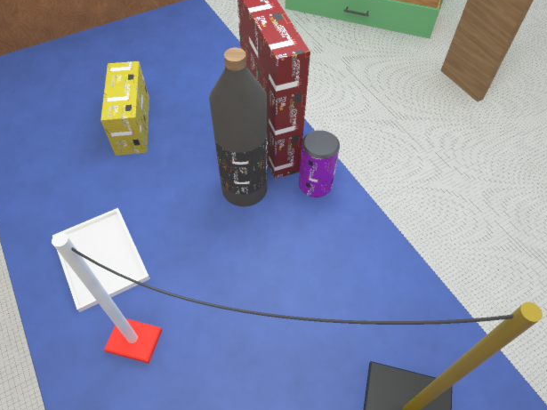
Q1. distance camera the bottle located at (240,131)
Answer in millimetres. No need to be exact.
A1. 702 millimetres.

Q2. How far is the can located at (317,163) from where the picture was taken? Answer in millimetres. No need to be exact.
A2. 796 millimetres.

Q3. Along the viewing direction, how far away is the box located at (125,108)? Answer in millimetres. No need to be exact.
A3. 872 millimetres.

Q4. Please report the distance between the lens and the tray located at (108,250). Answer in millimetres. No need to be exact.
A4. 812 millimetres.

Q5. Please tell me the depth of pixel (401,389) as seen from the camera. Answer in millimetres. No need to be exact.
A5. 674 millimetres.

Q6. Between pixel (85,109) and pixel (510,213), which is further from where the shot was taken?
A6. Pixel (510,213).

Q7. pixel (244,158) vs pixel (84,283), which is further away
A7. Pixel (244,158).

